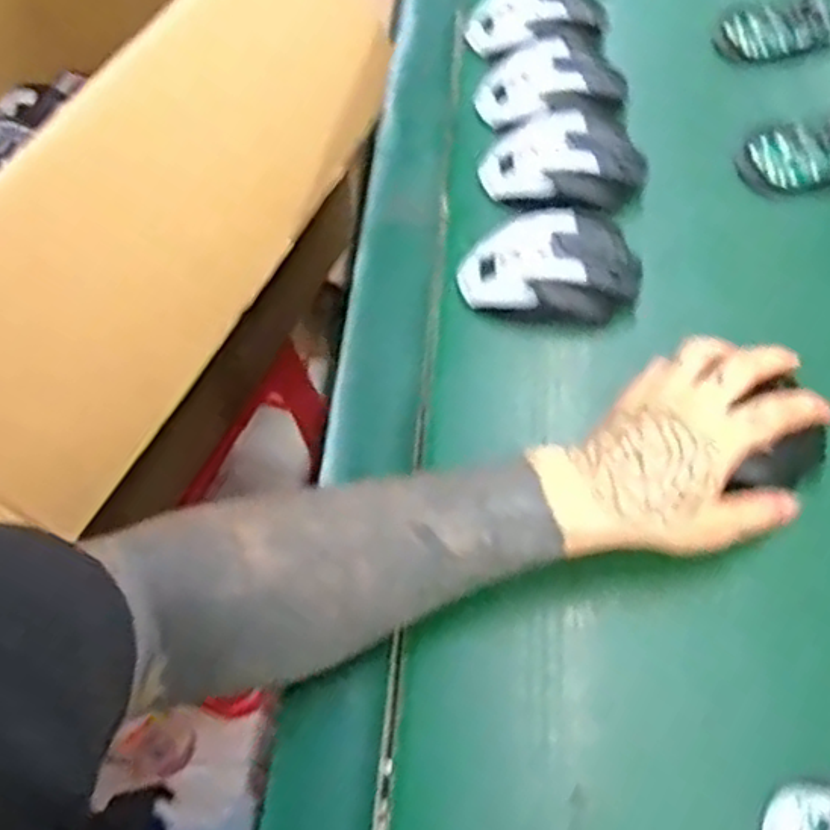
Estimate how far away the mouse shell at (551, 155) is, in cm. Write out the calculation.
Edge pixels: (479, 162), (646, 173)
Physical span ≈ 11.9 cm
Apparent span = sqrt((646 - 479)^2 + (173 - 162)^2) = 167 px
Focal length ≈ 900 px
Depth = focal length * physical span / apparent span = 900 * 11.9 / 167 = 64.1 cm
